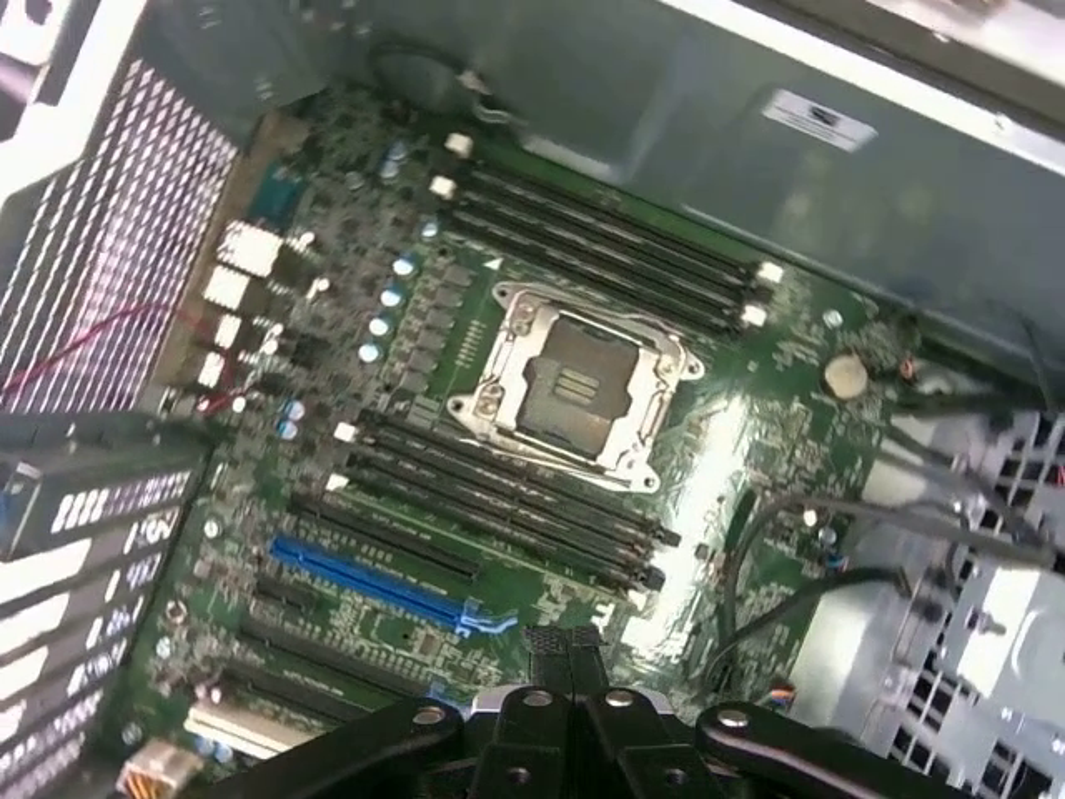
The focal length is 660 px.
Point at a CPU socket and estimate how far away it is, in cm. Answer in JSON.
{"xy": [571, 398], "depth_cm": 29.8}
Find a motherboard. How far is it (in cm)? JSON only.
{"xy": [523, 390], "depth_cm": 29.3}
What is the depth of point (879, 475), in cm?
31.6
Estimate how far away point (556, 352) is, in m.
0.30
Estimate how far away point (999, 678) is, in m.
0.22
